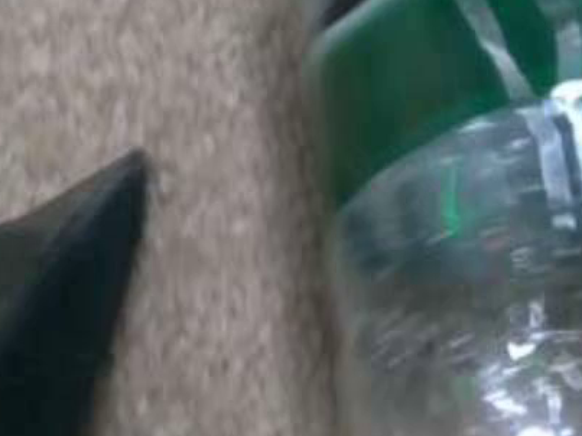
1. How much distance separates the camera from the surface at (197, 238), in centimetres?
About 12.5 centimetres from the camera.
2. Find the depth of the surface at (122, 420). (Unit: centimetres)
Looks like 11.5 centimetres.
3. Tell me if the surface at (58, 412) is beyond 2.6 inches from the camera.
Yes
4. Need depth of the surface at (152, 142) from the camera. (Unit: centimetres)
It's roughly 12.9 centimetres from the lens.
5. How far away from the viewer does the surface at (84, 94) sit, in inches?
About 5.1 inches from the camera.
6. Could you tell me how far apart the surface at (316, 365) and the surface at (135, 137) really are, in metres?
Best guess: 0.044 metres.
